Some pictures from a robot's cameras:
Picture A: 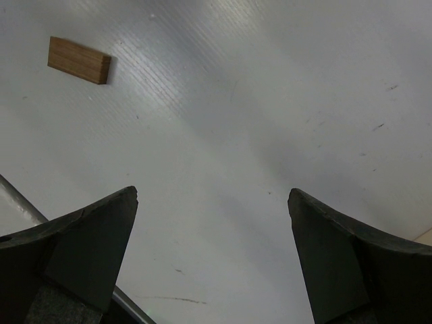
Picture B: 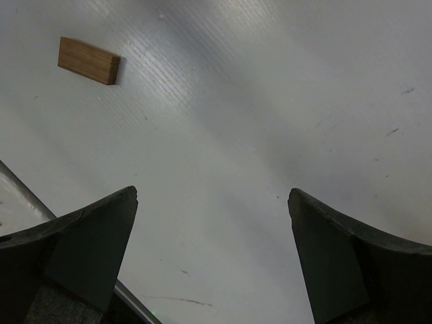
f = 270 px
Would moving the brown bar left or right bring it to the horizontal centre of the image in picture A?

right

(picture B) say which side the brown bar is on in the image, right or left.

left

